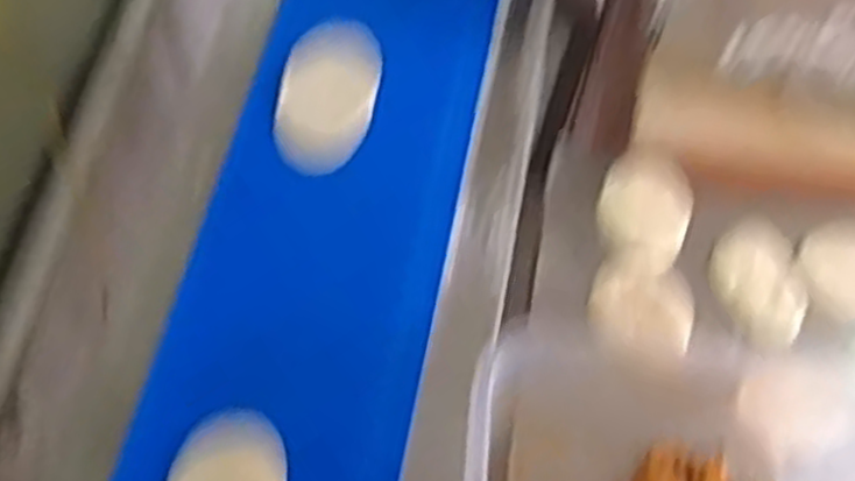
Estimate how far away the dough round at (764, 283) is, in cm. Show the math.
Endpoints: (741, 220), (783, 348)
Actual span ~ 11.8 cm
Span in the image = sqrt((783 - 741)**2 + (348 - 220)**2) = 135 px
Focal length ~ 900 px
Depth = focal length * actual span / span in the image = 900 * 11.8 / 135 = 78.7 cm
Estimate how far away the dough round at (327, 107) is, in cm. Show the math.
Endpoints: (344, 20), (309, 175)
Actual span ~ 14.0 cm
Span in the image = sqrt((344 - 309)**2 + (175 - 20)**2) = 159 px
Depth = focal length * actual span / span in the image = 900 * 14.0 / 159 = 79.2 cm
